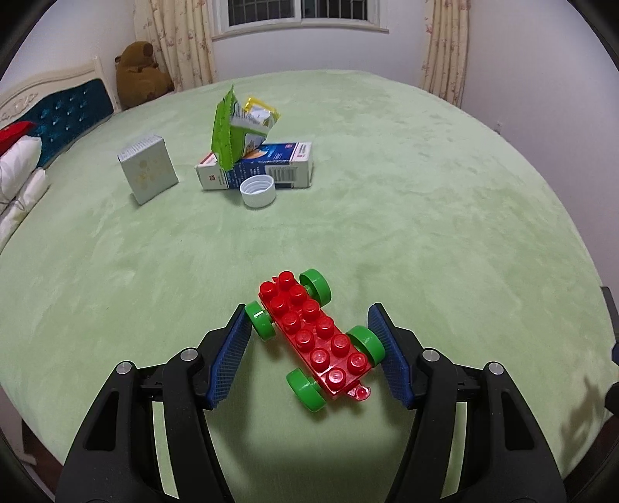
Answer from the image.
If you counted objects on each side of the photo's vertical midline, which side's count, right or left, would leave out the small pale box at column 149, row 174?
Right
From the middle of the image, which direction, left or right, should a sideways sweep go so that it reaches the border having never met the small pale box at column 149, row 174?
Right
